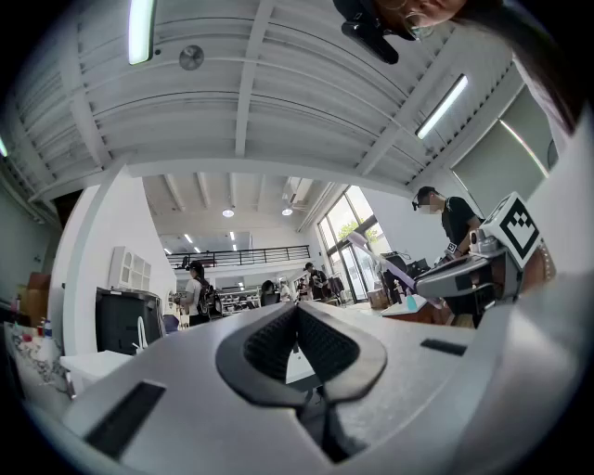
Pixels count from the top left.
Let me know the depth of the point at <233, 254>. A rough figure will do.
~6.8m
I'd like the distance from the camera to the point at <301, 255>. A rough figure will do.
~7.8m
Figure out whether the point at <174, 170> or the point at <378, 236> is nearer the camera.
the point at <174, 170>
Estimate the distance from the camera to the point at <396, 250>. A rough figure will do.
~3.4m
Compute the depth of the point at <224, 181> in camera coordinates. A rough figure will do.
~5.8m
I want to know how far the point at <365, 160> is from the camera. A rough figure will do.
~2.0m
